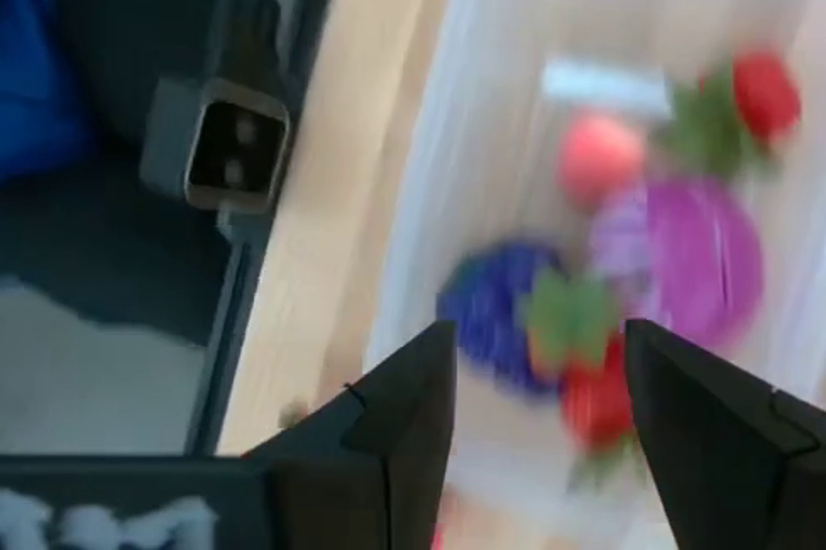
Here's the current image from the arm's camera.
Q: depth of the fruit @ (603, 158)
A: ~8 inches
Q: Let me know the depth of the red strawberry @ (764, 87).
A: ~6 inches
Q: Can you confirm the jaws are lined up with the fruit @ (603, 158) to within 0.8 inches?
A: no
Q: What is the two-direction offset between the gripper axis and the red strawberry @ (764, 87)?
A: right by 3 inches, then up by 2 inches
